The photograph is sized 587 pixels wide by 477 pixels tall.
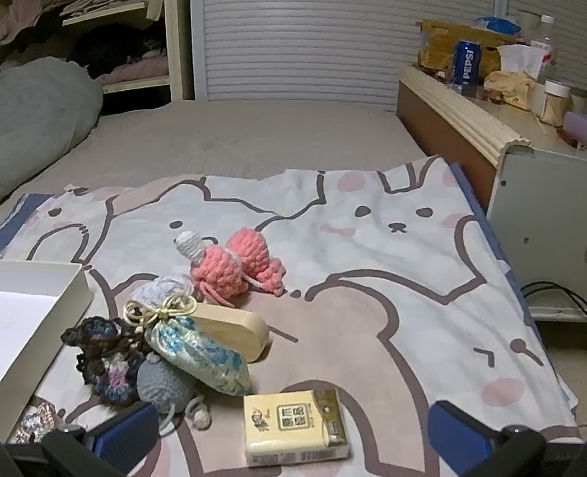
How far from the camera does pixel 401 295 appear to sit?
0.427 meters

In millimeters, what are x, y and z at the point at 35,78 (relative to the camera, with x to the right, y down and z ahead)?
(-737, -494, 980)

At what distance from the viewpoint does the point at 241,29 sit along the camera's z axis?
113.8 cm

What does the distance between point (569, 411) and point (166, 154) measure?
842 mm

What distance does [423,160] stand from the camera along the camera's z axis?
2.125 ft

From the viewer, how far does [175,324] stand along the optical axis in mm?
298

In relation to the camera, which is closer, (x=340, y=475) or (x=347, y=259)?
(x=340, y=475)

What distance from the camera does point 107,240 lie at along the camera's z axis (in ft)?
1.838

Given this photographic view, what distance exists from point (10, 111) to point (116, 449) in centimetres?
113.8

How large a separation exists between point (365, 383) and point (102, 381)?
22.6cm

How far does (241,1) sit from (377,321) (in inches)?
42.57

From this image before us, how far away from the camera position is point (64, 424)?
302 mm

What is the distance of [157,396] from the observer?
29.9cm

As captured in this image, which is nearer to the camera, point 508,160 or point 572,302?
point 508,160

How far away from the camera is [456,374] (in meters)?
0.328

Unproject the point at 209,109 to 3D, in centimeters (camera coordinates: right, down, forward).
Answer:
(-23.9, -37.7, 114.7)

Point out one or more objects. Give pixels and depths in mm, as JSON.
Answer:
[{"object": "headboard shelf", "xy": [462, 103], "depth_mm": 635}, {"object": "cartoon bear blanket", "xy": [400, 271], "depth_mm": 460}, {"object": "beige case", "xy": [235, 333], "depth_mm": 355}, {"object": "yellow packet", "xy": [297, 428], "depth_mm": 272}]

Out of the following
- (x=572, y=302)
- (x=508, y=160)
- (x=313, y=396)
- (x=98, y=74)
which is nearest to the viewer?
(x=313, y=396)
